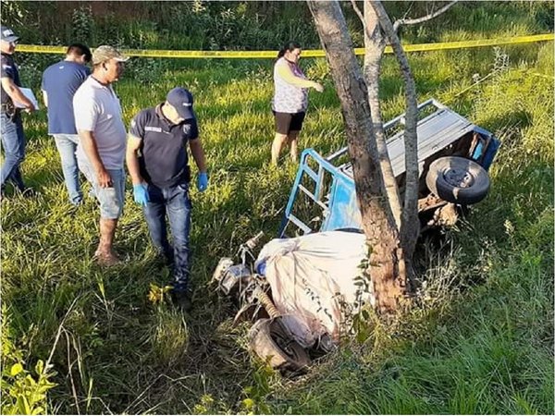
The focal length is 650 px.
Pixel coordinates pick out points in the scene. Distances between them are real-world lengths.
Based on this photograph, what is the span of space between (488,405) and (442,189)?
1.91 m

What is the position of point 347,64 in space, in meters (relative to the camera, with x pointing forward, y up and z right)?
(3.31, 0.73, 0.35)

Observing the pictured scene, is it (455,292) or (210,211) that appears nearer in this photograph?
(455,292)

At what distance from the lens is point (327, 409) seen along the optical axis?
310 cm

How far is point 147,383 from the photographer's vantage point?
3.78 metres

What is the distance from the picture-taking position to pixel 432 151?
4812mm

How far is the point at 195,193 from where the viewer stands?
5344 mm

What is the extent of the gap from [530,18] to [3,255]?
10.9 m

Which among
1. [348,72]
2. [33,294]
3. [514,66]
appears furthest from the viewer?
[514,66]

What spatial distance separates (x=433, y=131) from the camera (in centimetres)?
505

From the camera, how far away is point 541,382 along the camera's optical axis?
306 centimetres

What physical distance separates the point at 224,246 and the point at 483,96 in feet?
13.7

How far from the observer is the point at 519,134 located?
6.59 meters

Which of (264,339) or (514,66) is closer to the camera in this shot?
(264,339)

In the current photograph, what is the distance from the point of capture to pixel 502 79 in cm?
789

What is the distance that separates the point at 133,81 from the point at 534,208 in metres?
5.40

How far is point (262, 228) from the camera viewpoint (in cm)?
530

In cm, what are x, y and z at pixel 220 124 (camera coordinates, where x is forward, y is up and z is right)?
(681, 88, -59)

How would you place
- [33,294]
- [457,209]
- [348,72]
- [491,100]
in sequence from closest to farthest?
[348,72], [33,294], [457,209], [491,100]

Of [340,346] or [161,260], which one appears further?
[161,260]

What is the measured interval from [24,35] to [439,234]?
765cm

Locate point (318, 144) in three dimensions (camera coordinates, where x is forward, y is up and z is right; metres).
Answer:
(6.57, 0.64, 0.42)

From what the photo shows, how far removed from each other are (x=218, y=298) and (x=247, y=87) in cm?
424
